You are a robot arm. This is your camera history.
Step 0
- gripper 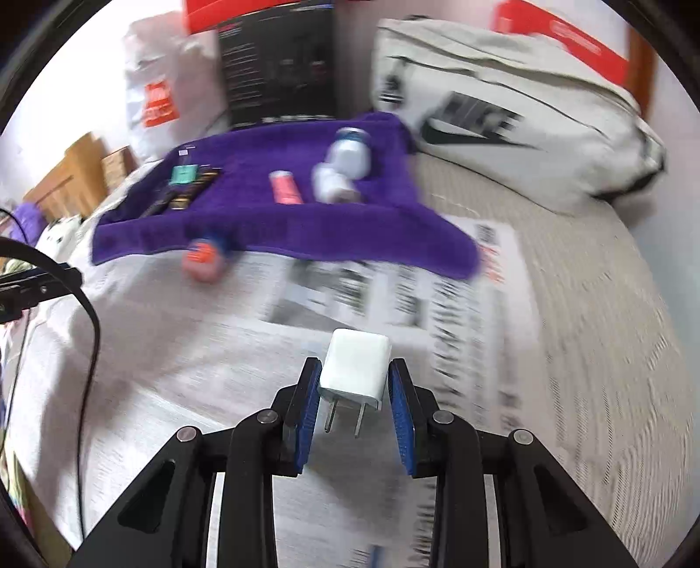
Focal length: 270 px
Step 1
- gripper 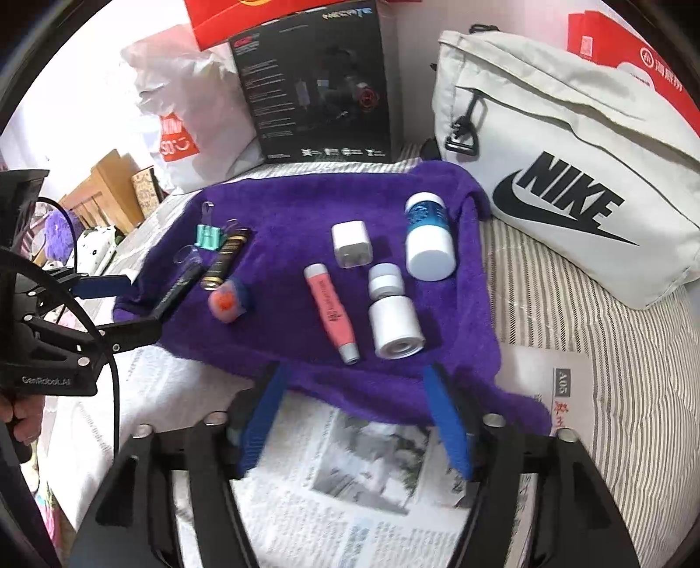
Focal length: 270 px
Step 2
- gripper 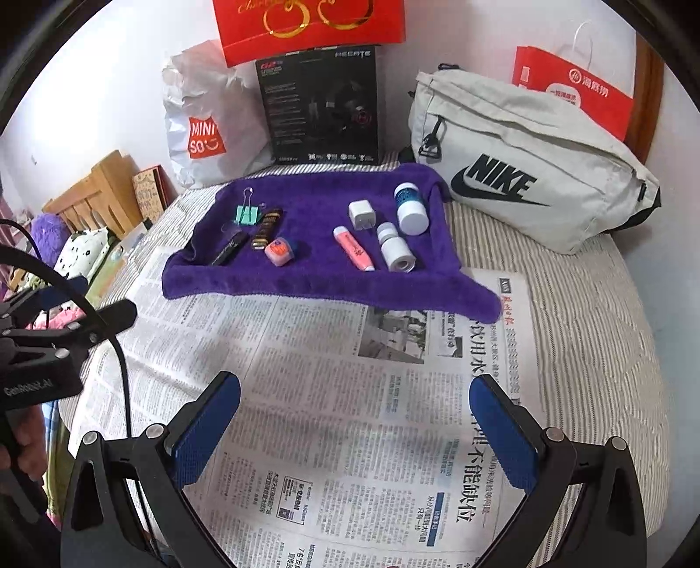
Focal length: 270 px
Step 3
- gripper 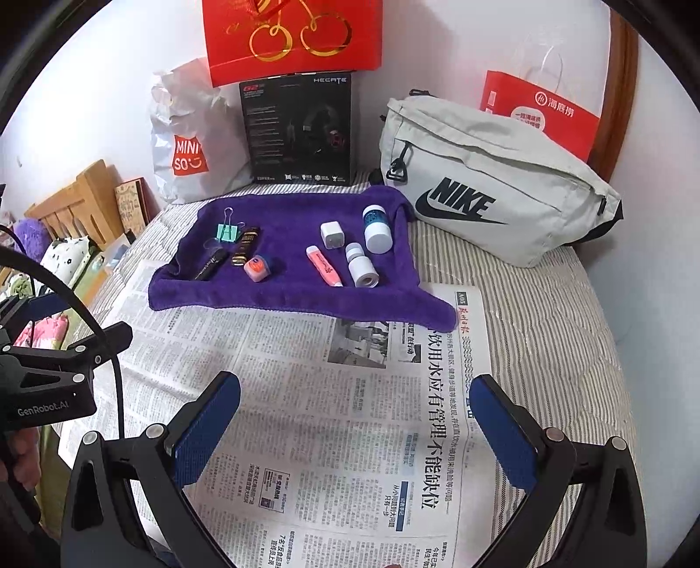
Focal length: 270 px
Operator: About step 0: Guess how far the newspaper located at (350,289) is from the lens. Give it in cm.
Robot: 17.6
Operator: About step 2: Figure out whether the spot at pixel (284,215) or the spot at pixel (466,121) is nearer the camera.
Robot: spot at pixel (466,121)
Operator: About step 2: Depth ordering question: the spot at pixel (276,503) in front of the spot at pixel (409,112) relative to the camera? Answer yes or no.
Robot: yes
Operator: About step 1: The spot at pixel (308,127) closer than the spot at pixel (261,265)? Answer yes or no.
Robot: no
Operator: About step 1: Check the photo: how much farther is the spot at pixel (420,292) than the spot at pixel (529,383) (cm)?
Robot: 5.6
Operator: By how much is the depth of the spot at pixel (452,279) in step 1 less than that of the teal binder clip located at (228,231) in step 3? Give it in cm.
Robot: 18.3
